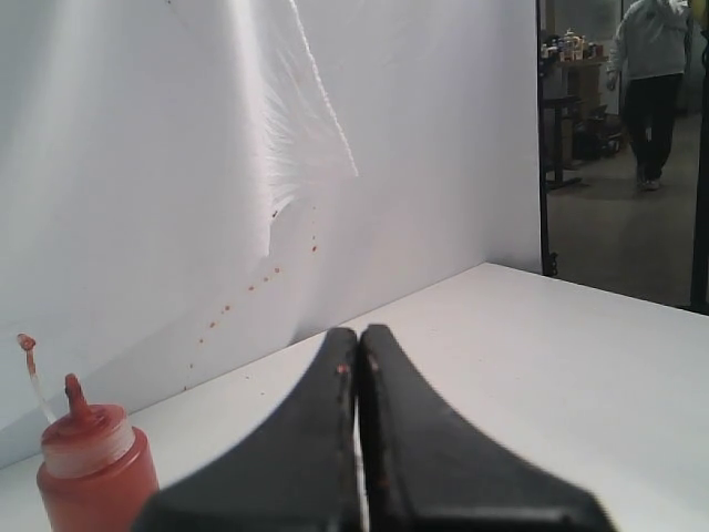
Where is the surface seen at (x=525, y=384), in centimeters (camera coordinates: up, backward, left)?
(-16.4, -63.0, -19.9)

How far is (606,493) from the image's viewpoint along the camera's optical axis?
0.461 meters

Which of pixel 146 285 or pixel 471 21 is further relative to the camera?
pixel 471 21

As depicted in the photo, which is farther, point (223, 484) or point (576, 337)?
point (576, 337)

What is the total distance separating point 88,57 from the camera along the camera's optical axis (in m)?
0.566

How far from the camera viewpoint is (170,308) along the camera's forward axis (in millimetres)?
655

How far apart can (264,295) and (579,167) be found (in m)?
3.785

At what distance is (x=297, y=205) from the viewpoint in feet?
2.474

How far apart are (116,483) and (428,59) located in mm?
726

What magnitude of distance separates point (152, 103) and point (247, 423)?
14.70 inches

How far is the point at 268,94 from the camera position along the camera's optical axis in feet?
2.281

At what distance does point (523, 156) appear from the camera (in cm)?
100.9

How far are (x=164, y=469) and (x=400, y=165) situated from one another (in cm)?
53.5

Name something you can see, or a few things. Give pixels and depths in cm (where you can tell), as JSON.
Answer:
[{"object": "bottle", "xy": [93, 476], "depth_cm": 33.6}, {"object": "person", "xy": [653, 77]}]

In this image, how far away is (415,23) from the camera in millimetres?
833

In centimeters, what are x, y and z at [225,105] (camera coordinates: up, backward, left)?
(16.2, -65.6, 15.2)

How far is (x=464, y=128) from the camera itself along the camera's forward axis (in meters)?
0.926

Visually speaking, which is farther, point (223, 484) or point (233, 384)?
point (233, 384)
